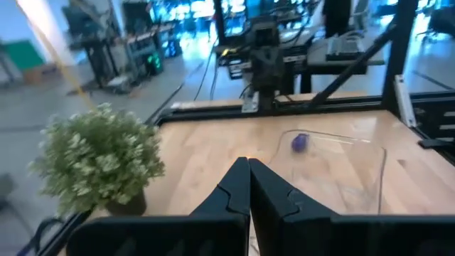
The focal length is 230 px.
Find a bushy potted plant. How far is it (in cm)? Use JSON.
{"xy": [97, 166], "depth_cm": 32.4}
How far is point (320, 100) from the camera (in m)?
0.713
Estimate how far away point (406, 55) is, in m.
0.614
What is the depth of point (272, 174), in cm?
8.7
